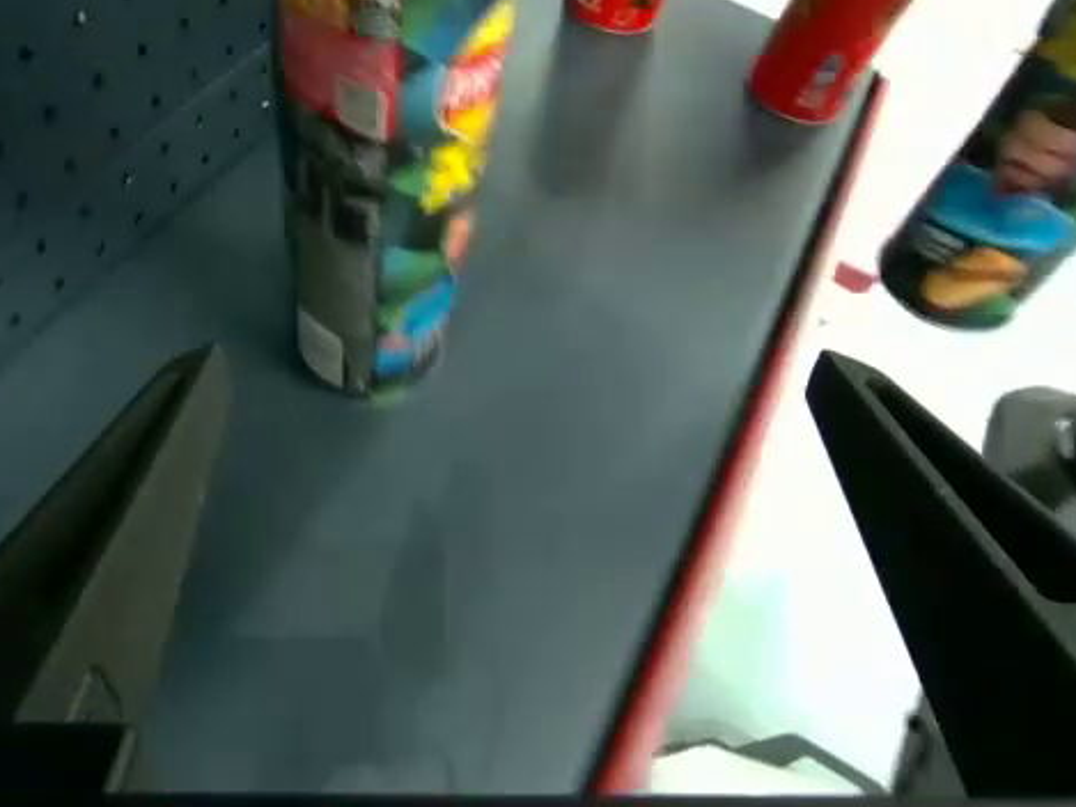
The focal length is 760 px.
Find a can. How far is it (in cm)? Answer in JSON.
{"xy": [388, 46], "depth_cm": 18.8}
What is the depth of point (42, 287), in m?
0.314
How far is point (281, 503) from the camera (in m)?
0.305
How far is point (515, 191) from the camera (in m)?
0.422
